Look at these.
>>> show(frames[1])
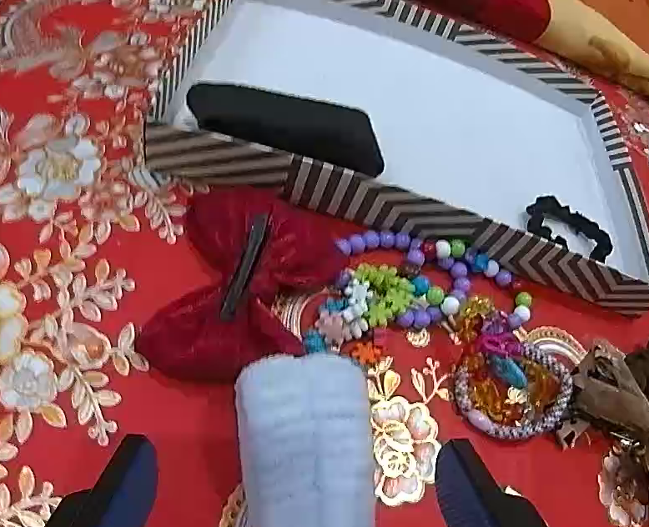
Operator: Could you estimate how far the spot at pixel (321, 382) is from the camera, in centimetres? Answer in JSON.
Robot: {"value_cm": 18.6}
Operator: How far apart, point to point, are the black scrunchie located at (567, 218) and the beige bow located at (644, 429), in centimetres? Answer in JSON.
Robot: {"value_cm": 15.5}
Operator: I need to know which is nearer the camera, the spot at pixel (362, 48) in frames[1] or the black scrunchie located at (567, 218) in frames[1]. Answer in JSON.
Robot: {"value": "black scrunchie located at (567, 218) in frames[1]"}
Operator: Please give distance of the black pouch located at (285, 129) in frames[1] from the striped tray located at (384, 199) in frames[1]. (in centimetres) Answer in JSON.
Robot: {"value_cm": 6.4}
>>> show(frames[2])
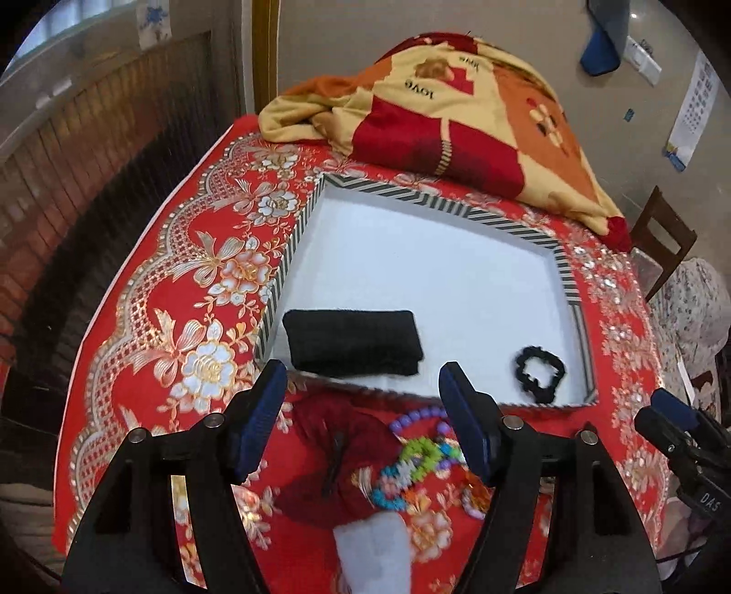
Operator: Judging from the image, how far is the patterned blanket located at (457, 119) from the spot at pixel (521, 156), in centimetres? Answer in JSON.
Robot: {"value_cm": 12.4}
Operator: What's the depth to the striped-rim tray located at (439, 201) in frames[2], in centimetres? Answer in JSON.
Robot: {"value_cm": 31.2}
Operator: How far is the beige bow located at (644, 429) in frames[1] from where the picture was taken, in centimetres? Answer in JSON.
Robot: {"value_cm": 22.9}
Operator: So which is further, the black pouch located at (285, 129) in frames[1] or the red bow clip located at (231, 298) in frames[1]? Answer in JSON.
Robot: {"value": "black pouch"}
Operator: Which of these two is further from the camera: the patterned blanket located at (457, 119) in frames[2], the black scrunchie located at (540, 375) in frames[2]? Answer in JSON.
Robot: {"value": "patterned blanket"}
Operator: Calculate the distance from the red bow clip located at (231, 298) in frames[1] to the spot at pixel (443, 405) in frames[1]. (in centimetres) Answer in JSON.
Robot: {"value_cm": 11.2}
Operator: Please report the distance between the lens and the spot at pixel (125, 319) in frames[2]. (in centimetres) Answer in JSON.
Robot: {"value_cm": 21.4}
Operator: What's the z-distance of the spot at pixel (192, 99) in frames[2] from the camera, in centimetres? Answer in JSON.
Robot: {"value_cm": 37.7}
